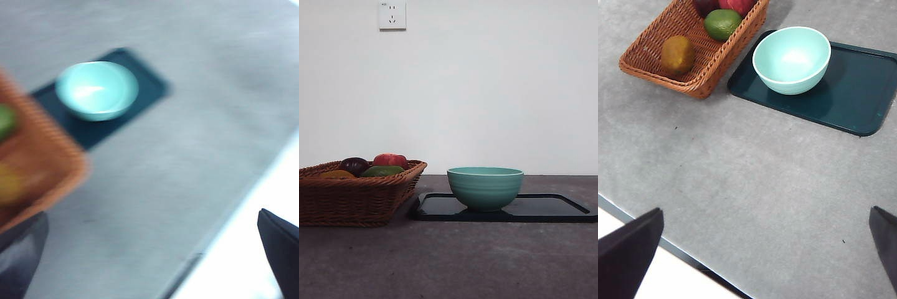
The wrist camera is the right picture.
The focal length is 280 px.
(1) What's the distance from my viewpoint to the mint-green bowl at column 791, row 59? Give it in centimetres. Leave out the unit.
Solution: 48
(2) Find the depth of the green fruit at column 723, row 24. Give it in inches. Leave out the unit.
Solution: 20
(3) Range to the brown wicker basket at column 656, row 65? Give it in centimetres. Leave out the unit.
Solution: 55
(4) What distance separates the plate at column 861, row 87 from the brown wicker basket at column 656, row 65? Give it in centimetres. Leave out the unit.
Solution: 38
